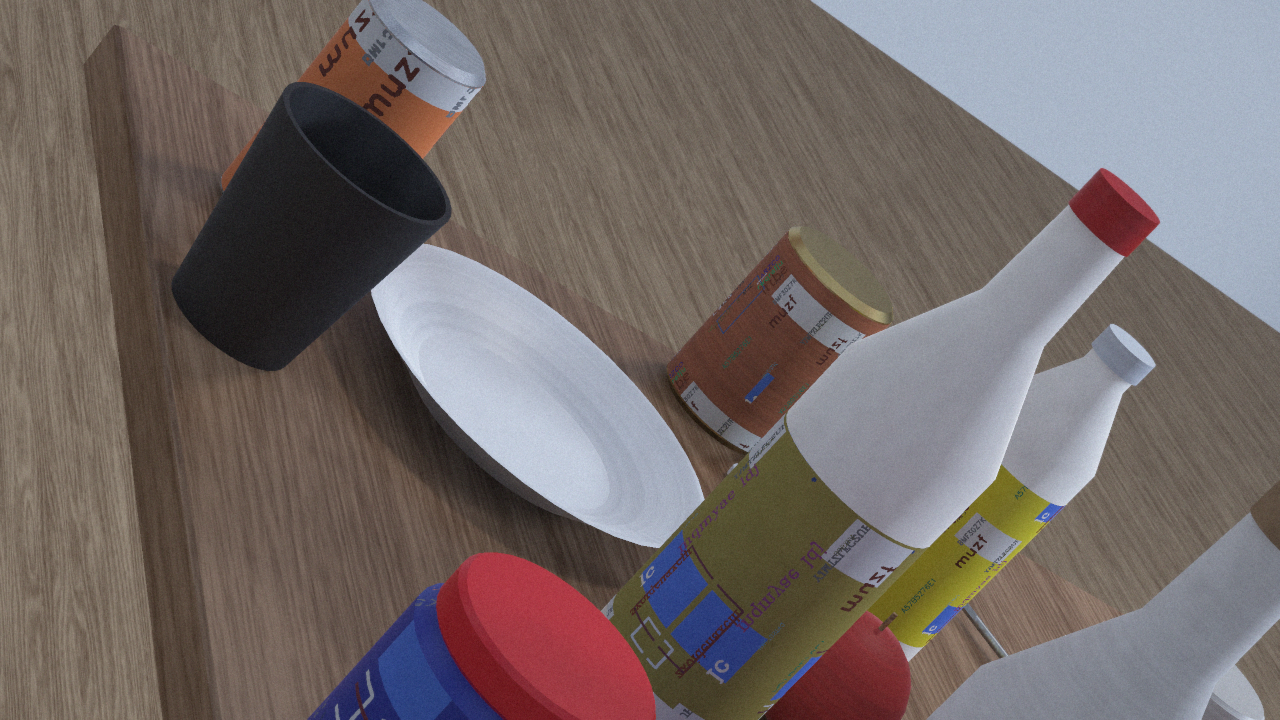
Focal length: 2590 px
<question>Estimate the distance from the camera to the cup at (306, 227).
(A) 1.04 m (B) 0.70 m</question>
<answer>(A) 1.04 m</answer>
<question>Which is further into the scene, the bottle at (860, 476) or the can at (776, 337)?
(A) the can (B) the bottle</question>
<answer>(A) the can</answer>
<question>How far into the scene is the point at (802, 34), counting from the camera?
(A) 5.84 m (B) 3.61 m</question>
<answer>(A) 5.84 m</answer>
